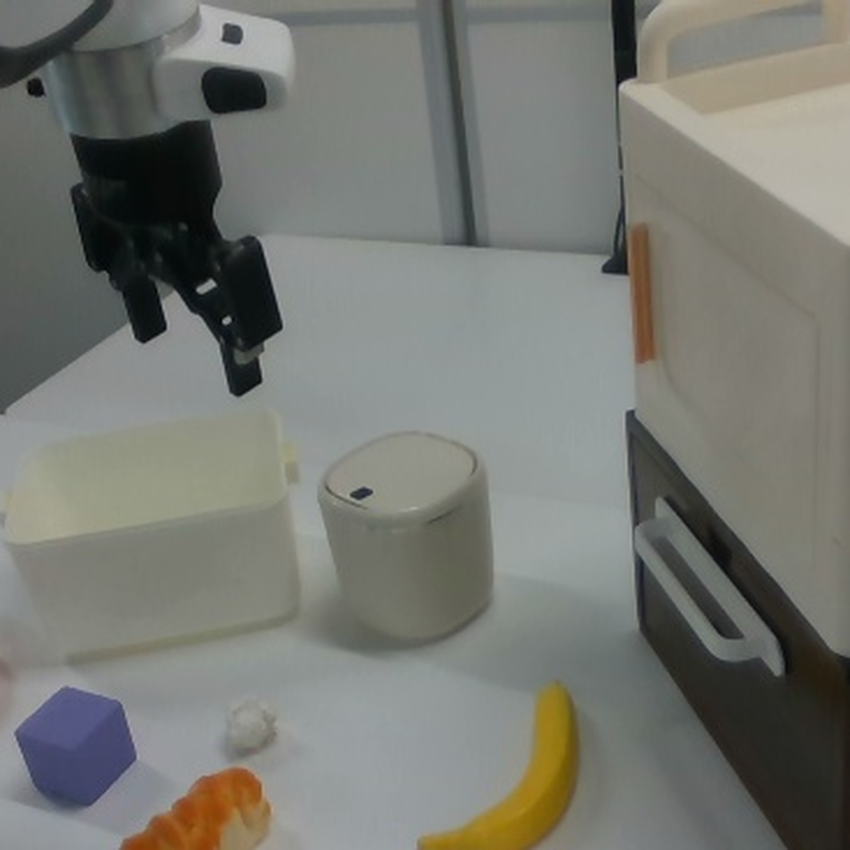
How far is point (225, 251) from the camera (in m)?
0.763
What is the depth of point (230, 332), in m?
0.804
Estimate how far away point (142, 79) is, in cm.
70.4
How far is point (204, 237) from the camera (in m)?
0.784
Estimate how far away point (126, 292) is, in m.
0.867
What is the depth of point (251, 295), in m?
0.780
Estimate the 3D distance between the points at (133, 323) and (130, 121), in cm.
18.2
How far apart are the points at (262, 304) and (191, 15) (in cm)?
15.8
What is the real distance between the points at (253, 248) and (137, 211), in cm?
6.5
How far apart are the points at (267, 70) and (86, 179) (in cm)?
12.3
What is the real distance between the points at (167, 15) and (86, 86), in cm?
5.4
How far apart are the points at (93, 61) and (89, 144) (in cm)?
6.1
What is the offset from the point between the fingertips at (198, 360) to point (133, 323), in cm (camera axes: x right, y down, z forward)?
-4.2, -2.4, 0.8
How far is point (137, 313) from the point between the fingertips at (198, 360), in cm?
4.9
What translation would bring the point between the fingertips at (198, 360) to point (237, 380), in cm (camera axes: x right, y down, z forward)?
2.9, 1.8, -3.8
